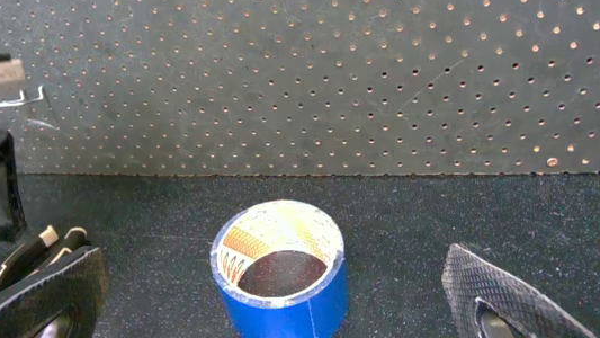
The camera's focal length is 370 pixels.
[request] how far forward must the claw go to be level with the tape roll at (279, 264)
Give it in inches.
[reply] 5.4 inches
